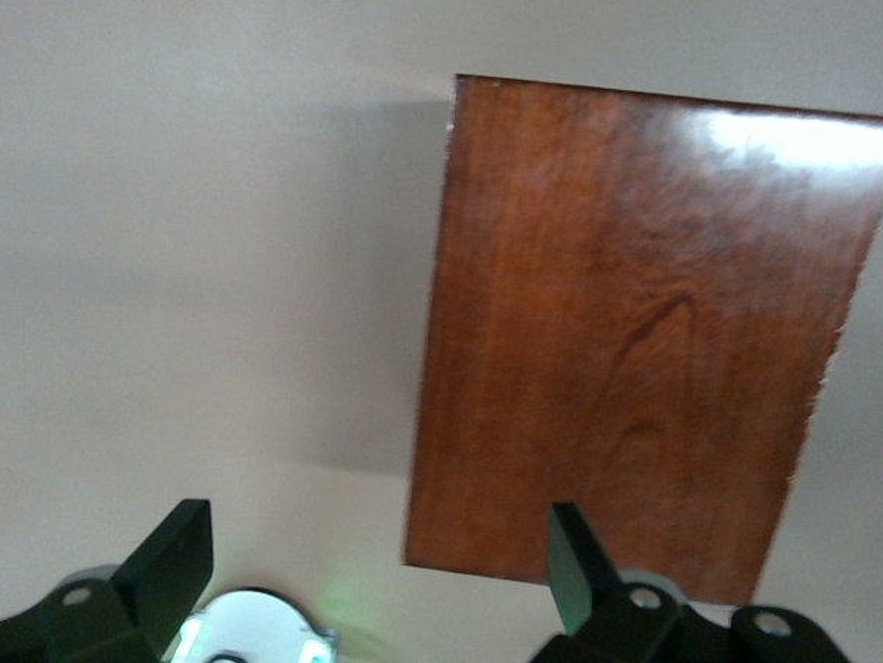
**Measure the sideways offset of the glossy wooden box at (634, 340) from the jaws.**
I'd say 15.0 cm to the right.

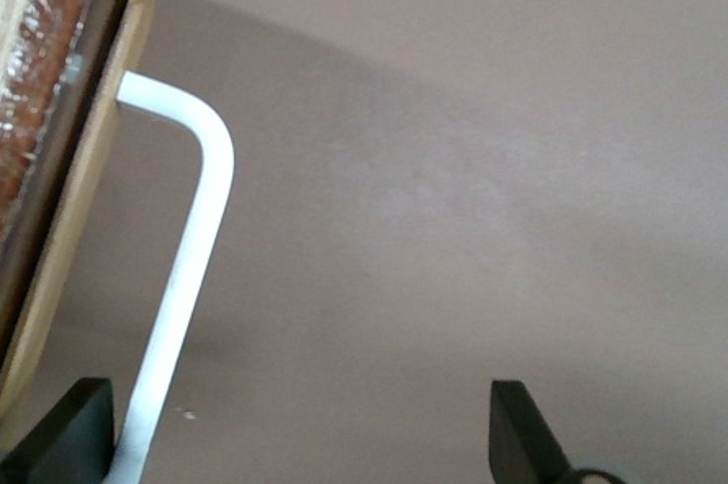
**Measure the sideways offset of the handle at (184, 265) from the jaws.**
I'd say 2.5 cm to the left.

